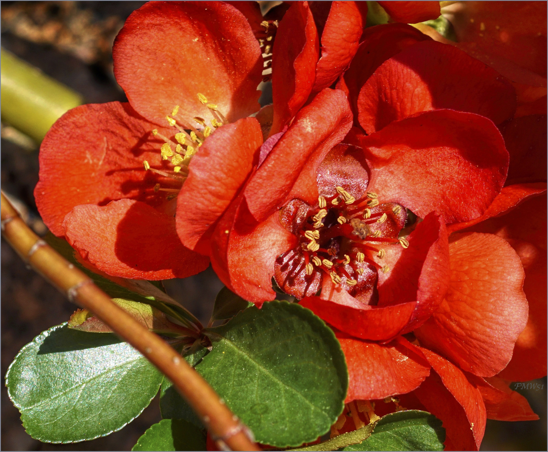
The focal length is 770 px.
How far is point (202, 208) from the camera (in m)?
0.10
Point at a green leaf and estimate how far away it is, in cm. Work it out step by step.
Position in the image: (126, 285)
Edges: (44, 239), (198, 323)
Span in pixels = √((198 - 44)² + (323 - 239)²) = 175 px
Actual span ≈ 2.8 cm
Depth = focal length · actual span / span in pixels = 770 · 2.8 / 175 = 12.3 cm
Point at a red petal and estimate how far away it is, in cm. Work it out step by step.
Position in the image: (432, 86)
Edges: (360, 91), (509, 83)
Span in pixels = √((509 - 360)² + (91 - 83)²) = 149 px
Actual span ≈ 2.1 cm
Depth = focal length · actual span / span in pixels = 770 · 2.1 / 149 = 10.9 cm
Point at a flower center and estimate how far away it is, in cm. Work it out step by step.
Position in the image: (339, 243)
Edges: (275, 274), (405, 210)
Span in pixels = √((405 - 275)² + (274 - 210)²) = 145 px
Actual span ≈ 2.2 cm
Depth = focal length · actual span / span in pixels = 770 · 2.2 / 145 = 11.7 cm
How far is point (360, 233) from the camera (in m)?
0.11
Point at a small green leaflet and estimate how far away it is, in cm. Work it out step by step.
Position in the image: (79, 385)
Edges: (7, 388), (161, 381)
Span in pixels = √((161 - 7)² + (388 - 381)²) = 154 px
Actual span ≈ 2.4 cm
Depth = focal length · actual span / span in pixels = 770 · 2.4 / 154 = 12.0 cm
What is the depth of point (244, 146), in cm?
9.9
